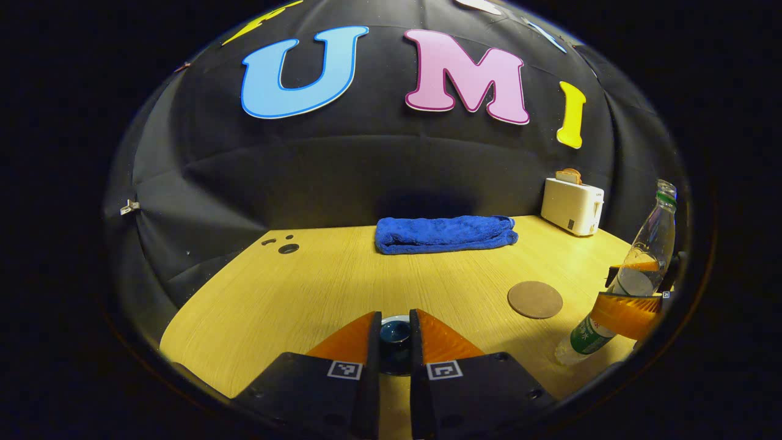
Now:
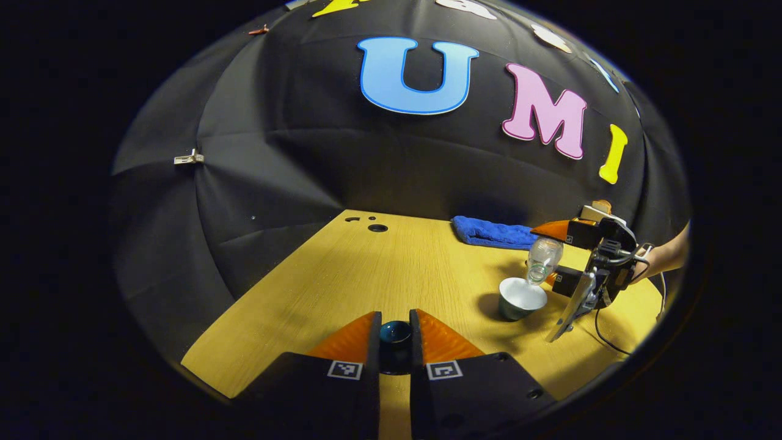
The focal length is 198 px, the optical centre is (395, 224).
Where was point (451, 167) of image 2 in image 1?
[353, 164]
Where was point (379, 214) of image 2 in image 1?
[300, 230]
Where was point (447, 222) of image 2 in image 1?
[373, 228]
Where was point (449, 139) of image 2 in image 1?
[342, 131]
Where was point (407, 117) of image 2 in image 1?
[291, 120]
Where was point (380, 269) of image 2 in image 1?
[266, 300]
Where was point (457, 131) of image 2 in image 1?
[349, 120]
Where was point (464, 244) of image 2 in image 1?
[380, 254]
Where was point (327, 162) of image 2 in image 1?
[233, 186]
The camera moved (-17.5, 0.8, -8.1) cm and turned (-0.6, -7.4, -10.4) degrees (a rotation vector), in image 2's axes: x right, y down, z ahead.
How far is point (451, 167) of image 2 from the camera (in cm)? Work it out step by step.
Same point in image 1: (353, 164)
Lens distortion: too large to triangulate
Depth by eye ≈ 54.2 cm
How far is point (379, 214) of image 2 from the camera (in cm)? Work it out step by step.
Same point in image 1: (300, 230)
Lens distortion: too large to triangulate
Depth by eye ≈ 69.1 cm
